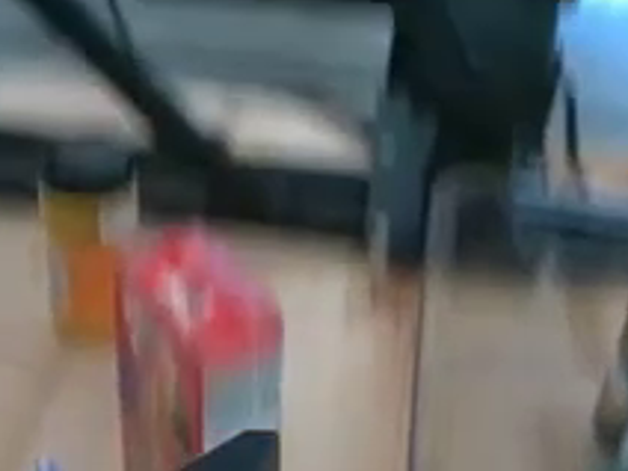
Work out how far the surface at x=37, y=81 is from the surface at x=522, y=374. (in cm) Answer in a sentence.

The vector from the surface at x=37, y=81 to the surface at x=522, y=374 has a length of 43.9 centimeters.

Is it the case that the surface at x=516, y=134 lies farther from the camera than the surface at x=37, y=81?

Nope.

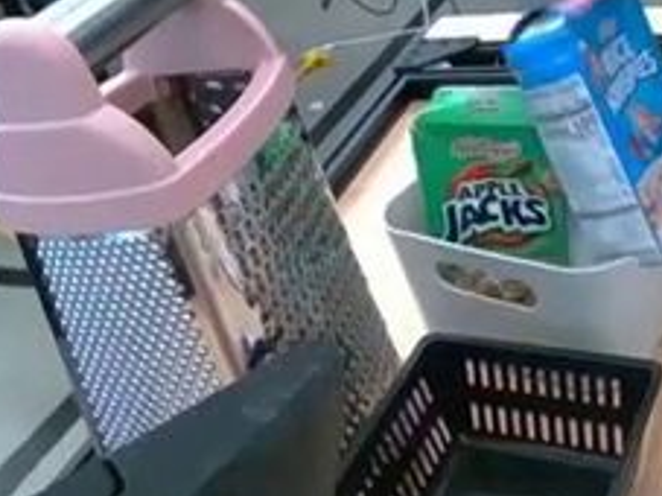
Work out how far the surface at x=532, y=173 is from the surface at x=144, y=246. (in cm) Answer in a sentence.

The vector from the surface at x=532, y=173 to the surface at x=144, y=246 has a length of 20.1 centimeters.

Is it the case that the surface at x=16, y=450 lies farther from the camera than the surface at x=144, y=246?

Yep.

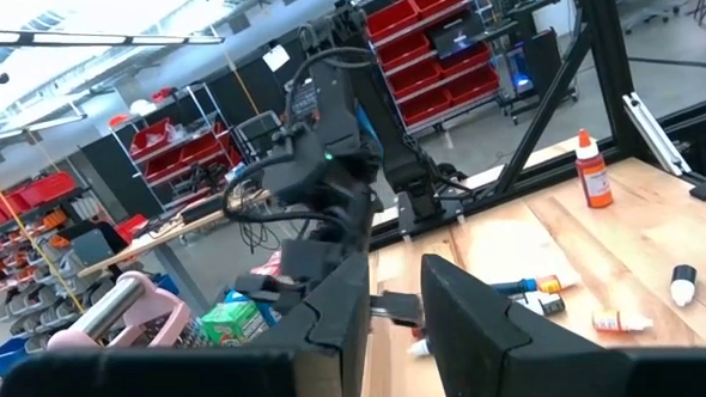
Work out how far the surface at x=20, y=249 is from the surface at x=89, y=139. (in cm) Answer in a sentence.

The vector from the surface at x=20, y=249 to the surface at x=89, y=139 has a length of 237.3 centimeters.

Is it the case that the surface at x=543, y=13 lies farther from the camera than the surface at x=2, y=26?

Yep.

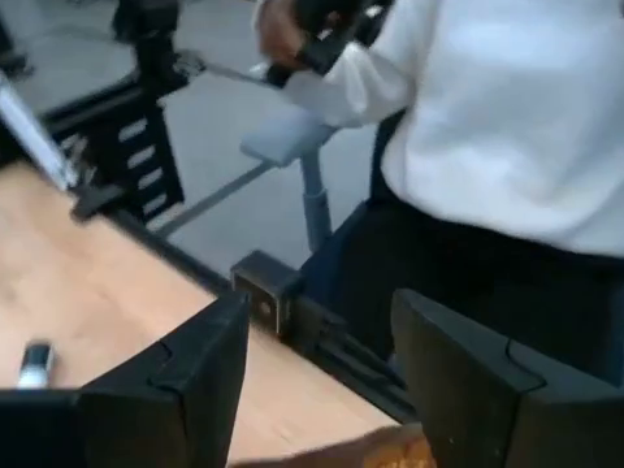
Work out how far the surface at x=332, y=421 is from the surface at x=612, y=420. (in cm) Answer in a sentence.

The vector from the surface at x=332, y=421 to the surface at x=612, y=420 has a length of 23.5 centimeters.

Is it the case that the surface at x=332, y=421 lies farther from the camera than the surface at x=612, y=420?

Yep.

